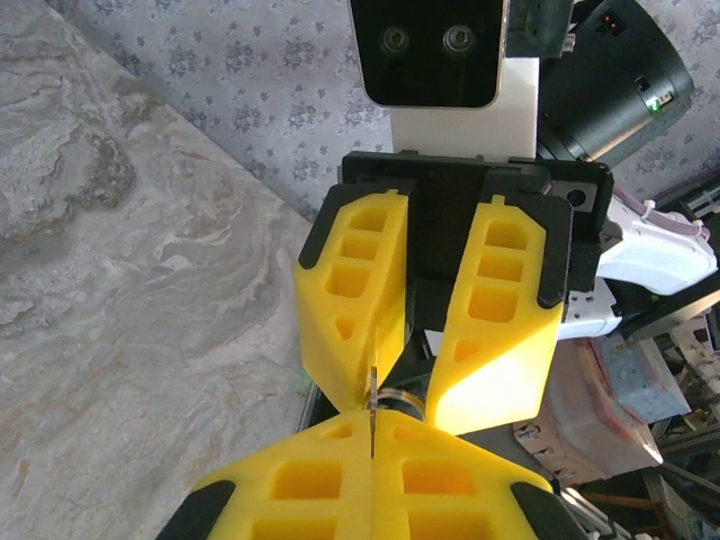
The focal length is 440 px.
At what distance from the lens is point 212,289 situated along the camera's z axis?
493 mm

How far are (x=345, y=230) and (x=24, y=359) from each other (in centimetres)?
33.6

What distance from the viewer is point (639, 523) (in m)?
2.495

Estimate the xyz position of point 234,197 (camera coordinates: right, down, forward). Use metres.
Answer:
(-0.179, -0.100, 0.604)

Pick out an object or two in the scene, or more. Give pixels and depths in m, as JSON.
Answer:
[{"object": "thin silvery metal strip", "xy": [371, 411], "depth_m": 0.090}]

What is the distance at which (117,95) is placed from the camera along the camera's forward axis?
0.551 meters

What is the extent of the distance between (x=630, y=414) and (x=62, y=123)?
0.914 meters

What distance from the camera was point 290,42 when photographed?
1.968ft

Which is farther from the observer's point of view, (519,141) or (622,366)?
(622,366)

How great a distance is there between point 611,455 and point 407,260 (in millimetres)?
769

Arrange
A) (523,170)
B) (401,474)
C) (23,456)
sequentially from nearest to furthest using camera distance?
(401,474)
(523,170)
(23,456)

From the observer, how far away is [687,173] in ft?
2.065

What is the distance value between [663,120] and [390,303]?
0.571 feet

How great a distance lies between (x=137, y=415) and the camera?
368mm

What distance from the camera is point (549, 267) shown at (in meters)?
0.110

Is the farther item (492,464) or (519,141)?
(519,141)

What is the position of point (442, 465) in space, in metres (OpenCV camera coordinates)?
(0.012, 0.031, 0.070)

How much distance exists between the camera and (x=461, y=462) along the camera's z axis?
0.069 metres
